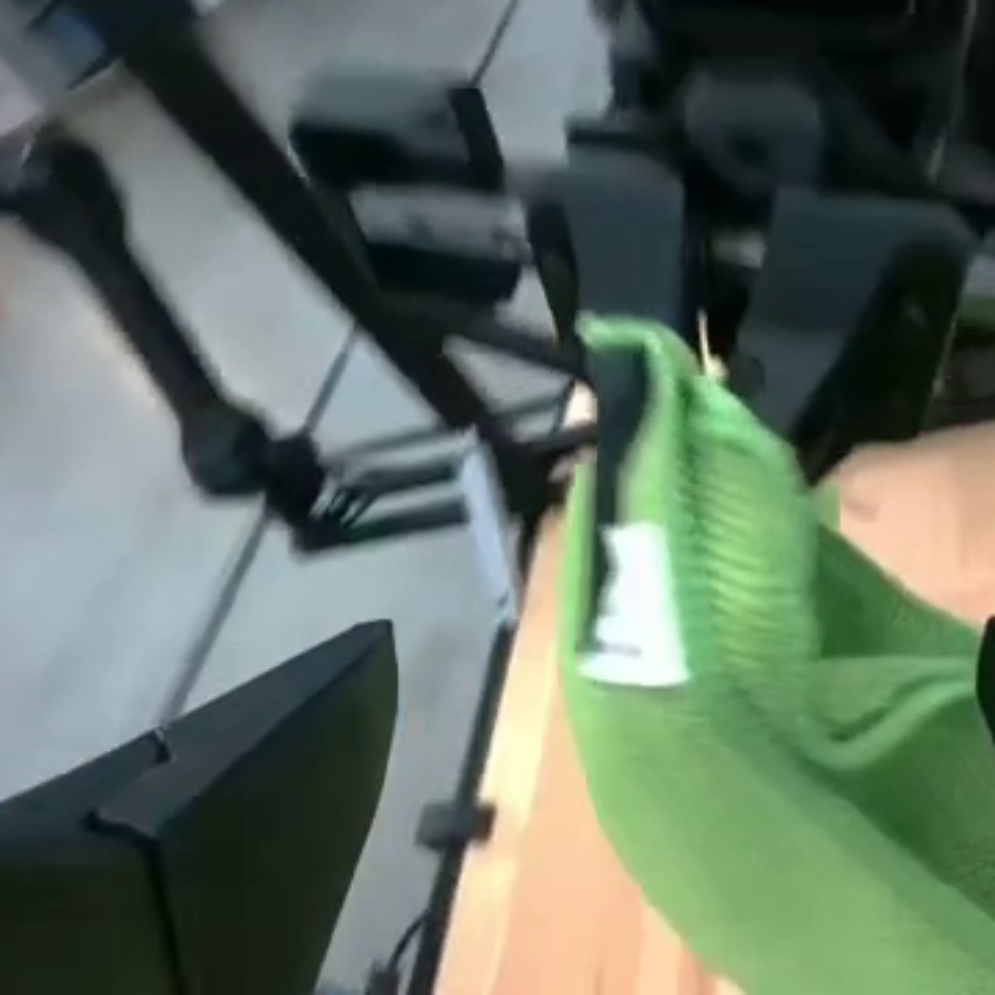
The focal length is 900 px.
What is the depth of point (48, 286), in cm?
501.5
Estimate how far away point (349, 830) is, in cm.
9.2
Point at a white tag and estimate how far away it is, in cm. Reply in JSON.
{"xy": [631, 659], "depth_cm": 10.6}
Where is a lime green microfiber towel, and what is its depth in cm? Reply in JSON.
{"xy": [802, 661], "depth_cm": 10.5}
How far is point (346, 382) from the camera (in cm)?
286.8
